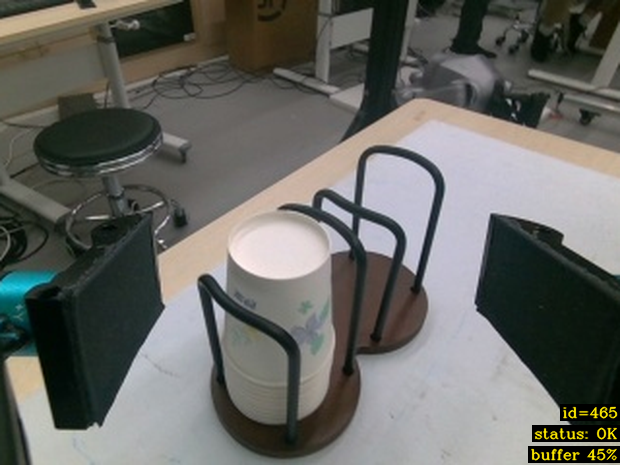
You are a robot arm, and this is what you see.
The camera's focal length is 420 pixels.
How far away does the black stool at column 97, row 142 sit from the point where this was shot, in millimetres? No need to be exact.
1003 mm

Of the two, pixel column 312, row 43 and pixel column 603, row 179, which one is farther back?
pixel column 312, row 43

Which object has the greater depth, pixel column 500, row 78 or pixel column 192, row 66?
pixel column 192, row 66

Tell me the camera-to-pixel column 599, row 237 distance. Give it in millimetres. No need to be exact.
453 mm

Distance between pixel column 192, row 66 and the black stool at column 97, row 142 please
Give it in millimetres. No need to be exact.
1717 mm

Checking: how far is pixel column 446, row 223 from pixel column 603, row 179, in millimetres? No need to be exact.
237 mm

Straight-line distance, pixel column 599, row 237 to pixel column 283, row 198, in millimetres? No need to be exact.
341 mm

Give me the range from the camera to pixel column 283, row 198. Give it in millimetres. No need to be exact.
520 mm

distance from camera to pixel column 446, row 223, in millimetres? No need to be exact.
460 mm

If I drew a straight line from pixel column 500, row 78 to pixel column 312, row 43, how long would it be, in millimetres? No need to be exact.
1195 mm

